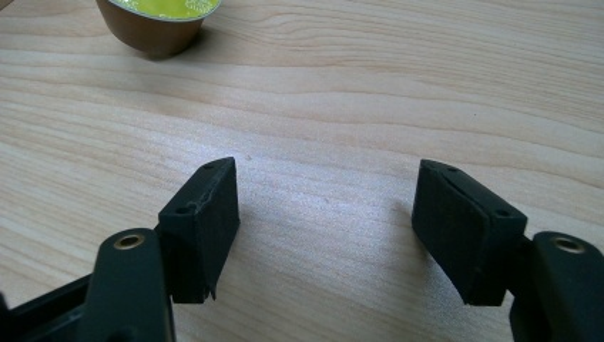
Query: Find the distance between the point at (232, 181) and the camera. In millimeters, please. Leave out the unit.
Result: 86
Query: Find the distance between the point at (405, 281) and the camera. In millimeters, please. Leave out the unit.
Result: 97
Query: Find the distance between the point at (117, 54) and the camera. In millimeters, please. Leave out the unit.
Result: 146
